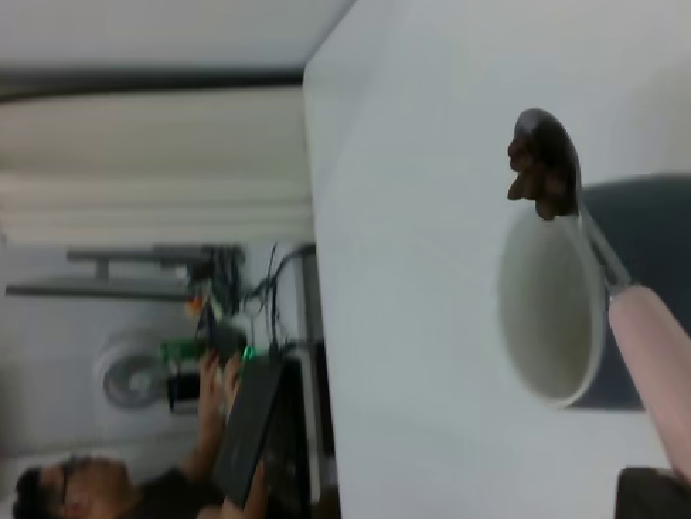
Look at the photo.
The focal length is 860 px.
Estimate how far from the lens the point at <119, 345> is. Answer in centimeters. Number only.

283.0

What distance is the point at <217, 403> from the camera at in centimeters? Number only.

209.5

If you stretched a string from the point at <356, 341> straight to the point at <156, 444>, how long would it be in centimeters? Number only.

223.9

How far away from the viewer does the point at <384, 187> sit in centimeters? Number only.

72.0

